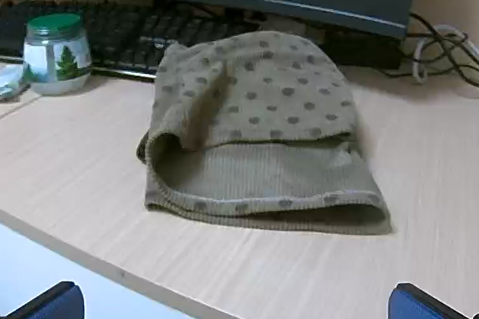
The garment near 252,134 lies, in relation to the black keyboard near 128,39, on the right side of it in the image.
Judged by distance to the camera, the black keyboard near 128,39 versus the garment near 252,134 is farther.
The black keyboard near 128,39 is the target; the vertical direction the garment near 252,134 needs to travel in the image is up.
